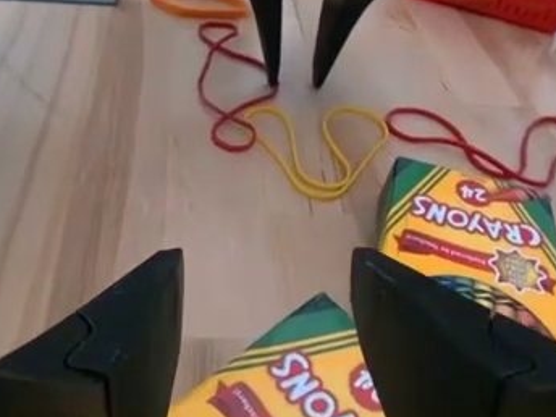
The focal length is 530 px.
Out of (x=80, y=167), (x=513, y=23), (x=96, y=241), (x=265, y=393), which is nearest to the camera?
(x=265, y=393)

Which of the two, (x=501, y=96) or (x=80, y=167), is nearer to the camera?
(x=80, y=167)

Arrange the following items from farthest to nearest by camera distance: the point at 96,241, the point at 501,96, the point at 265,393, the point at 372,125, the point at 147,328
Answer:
1. the point at 501,96
2. the point at 372,125
3. the point at 96,241
4. the point at 265,393
5. the point at 147,328

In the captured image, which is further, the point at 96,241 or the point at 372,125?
the point at 372,125

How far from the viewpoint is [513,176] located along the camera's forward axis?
0.987 ft

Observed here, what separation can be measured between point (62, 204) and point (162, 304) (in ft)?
0.618

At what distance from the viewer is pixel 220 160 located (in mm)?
283

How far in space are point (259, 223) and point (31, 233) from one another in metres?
0.108

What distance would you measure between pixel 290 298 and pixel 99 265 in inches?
3.38

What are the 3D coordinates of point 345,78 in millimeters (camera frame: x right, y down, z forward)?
(43, -87, 351)

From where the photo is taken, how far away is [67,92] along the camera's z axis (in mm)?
306

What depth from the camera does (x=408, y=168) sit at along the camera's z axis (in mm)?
255

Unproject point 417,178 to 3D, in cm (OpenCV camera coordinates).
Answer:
(6.4, -1.4, 25.0)

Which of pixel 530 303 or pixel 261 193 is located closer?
pixel 530 303

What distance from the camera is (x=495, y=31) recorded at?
0.418m

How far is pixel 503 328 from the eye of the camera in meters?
0.074

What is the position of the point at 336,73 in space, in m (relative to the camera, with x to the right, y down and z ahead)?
(0.038, -0.091, 0.352)

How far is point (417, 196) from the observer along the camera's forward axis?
9.55 inches

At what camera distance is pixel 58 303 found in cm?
21.4

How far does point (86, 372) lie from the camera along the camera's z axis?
5.9 centimetres

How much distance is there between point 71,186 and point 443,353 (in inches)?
8.88

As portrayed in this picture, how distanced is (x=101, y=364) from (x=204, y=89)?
0.281m

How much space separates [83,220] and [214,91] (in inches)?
4.91
